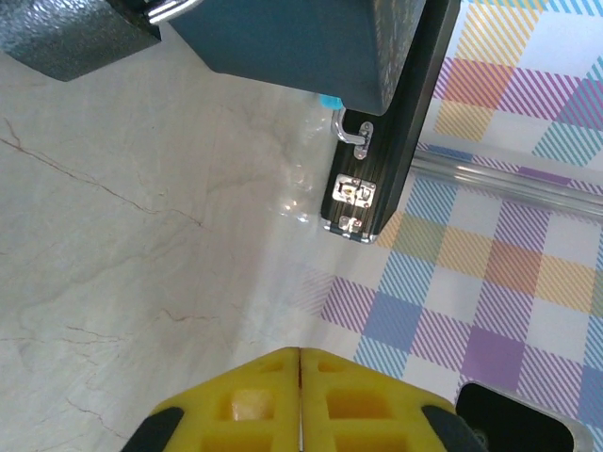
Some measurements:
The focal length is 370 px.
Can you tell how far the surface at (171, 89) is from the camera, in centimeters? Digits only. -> 13.7
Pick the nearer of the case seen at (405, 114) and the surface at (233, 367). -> surface at (233, 367)
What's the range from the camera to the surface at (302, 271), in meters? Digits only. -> 0.421
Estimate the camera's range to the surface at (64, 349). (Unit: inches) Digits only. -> 5.0
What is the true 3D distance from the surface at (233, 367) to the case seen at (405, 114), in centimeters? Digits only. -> 27.3
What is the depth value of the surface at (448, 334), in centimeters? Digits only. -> 65.5
